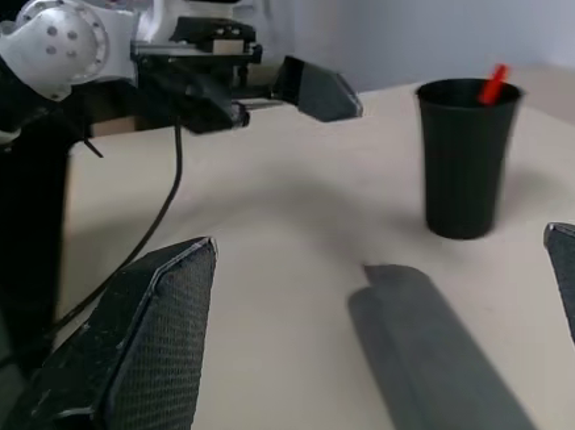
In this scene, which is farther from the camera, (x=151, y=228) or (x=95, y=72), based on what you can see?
(x=151, y=228)

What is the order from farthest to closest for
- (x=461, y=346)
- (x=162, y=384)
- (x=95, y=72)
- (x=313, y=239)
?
(x=313, y=239)
(x=95, y=72)
(x=461, y=346)
(x=162, y=384)

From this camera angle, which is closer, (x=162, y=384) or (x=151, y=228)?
(x=162, y=384)

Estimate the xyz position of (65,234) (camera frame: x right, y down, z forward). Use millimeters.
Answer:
(-202, 18, 490)

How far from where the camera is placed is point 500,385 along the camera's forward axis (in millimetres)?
255

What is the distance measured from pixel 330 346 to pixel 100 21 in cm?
25.1

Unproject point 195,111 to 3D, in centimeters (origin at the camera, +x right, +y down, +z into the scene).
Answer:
(-5.5, -6.2, 31.8)

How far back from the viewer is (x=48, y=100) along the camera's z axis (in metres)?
0.364

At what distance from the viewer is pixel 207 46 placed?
0.322m

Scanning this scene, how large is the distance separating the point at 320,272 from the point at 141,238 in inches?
6.71

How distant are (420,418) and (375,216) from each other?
221 mm

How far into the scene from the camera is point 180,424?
0.078m

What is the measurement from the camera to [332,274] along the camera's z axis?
392mm

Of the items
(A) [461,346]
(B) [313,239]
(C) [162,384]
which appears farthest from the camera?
(B) [313,239]

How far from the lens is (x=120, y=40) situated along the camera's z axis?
0.344 meters

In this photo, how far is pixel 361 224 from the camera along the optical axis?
1.484 feet

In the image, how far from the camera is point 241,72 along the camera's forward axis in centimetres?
33.3

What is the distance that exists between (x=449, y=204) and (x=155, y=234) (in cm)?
25.3

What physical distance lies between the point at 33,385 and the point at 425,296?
0.942ft

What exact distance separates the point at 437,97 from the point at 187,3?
0.702 feet

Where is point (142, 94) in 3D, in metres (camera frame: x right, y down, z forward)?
(-0.093, -0.078, 0.344)

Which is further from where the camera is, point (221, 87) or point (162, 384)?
point (221, 87)

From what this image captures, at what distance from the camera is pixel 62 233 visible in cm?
49.5
